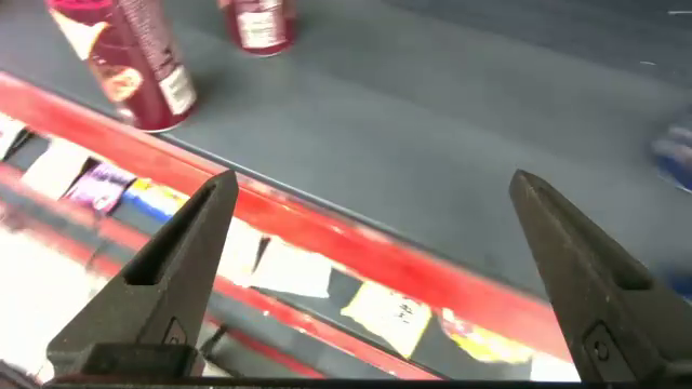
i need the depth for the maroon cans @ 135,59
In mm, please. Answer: 241
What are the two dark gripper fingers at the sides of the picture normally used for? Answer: Grasping and holding objects
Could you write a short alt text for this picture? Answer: A gripper's two dark fingers reach over a dark shelf with a red edge and a couple of maroon cans at the upper left.
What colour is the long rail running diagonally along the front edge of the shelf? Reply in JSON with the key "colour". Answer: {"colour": "red"}
